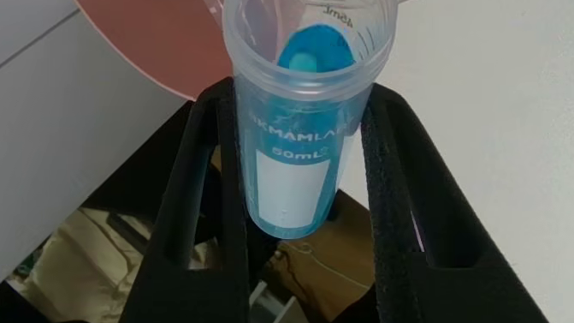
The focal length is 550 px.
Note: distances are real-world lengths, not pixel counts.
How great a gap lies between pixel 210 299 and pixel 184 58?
0.249m

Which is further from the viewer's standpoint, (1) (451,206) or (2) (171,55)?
(2) (171,55)

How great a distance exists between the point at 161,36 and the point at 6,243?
408 millimetres

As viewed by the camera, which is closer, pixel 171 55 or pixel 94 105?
pixel 171 55

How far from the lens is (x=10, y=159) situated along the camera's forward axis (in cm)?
50.2

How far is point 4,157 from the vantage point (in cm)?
48.9

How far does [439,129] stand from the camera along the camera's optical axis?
1.051 feet

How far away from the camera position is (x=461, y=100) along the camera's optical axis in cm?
29.5

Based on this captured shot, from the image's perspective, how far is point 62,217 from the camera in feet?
2.301

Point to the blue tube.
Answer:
(305, 97)

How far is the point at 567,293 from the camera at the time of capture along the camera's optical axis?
1.169ft

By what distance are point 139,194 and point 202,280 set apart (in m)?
1.015

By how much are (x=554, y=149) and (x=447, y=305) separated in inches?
9.38

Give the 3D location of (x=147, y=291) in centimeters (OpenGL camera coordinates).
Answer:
(-2.0, -1.8, -7.8)

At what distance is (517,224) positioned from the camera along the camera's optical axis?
339mm

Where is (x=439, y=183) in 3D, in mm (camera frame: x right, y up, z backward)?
(26, -4, -95)

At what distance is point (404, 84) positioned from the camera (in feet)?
1.019

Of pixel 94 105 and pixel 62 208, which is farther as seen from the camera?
pixel 62 208
